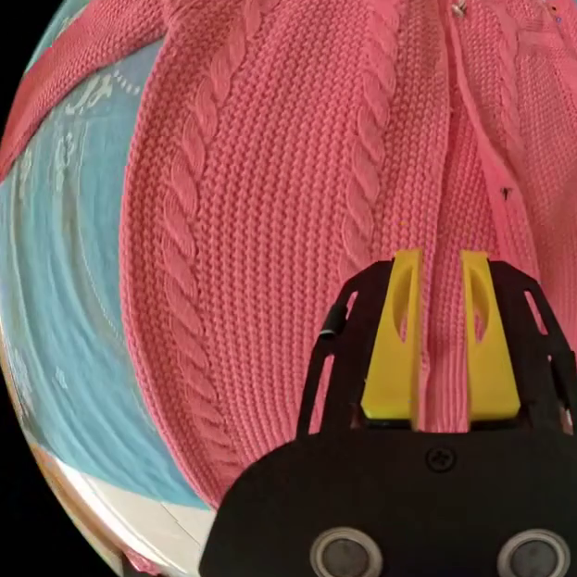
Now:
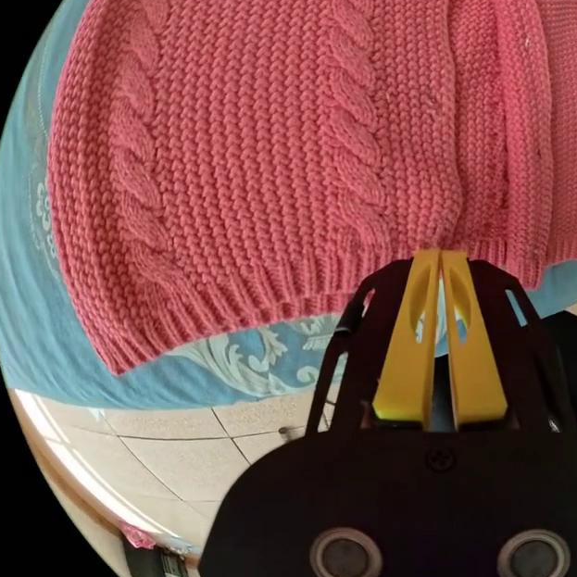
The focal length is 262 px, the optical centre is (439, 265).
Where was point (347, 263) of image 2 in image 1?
hidden
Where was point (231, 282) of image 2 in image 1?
hidden
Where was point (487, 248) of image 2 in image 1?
hidden
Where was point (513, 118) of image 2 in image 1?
hidden
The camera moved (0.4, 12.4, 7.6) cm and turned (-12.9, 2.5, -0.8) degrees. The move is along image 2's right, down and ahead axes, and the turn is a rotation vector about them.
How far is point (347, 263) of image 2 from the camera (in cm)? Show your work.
In image 1: hidden, so can't triangulate
Depth by eye: about 14.5 cm
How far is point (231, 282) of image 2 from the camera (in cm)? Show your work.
In image 1: hidden, so can't triangulate
Depth by eye: about 11.5 cm
